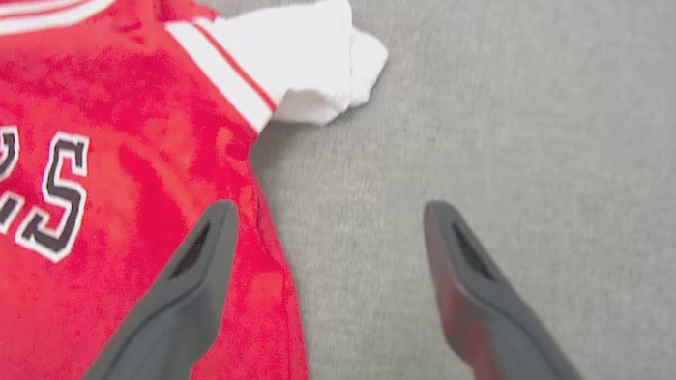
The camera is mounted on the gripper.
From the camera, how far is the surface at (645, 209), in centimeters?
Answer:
It's roughly 24.5 centimeters from the lens.
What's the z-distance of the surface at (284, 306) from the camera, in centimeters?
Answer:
Looks like 21.0 centimeters.
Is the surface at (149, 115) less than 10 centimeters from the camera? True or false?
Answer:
False.
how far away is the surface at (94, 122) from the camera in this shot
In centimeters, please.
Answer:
Somewhere near 22.5 centimeters.
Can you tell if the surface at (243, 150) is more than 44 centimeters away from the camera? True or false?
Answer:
False.
